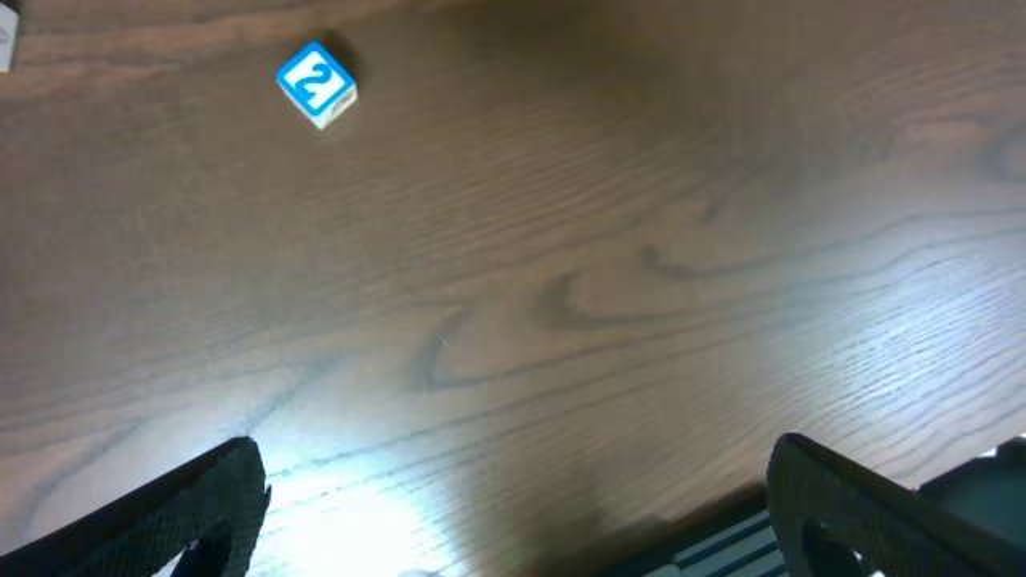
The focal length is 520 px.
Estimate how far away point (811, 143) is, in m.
0.381
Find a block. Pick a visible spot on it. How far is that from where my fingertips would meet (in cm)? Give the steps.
Where the fingertips would meet: pixel (507, 477), depth ≈ 9.5 cm
Block: pixel (315, 80), depth ≈ 27.2 cm
Ahead = object depth - fingertip depth = 27.2 - 9.5 = 17.7 cm
Right of the fingertips ≈ -10.1 cm
Down from the fingertips ≈ -14.3 cm
Distance = √(ahead² + right² + down²) = √(17.7² + (-10.1)² + (-14.3)²) = 24.9 cm
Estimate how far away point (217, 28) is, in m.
0.287
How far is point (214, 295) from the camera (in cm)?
29.6
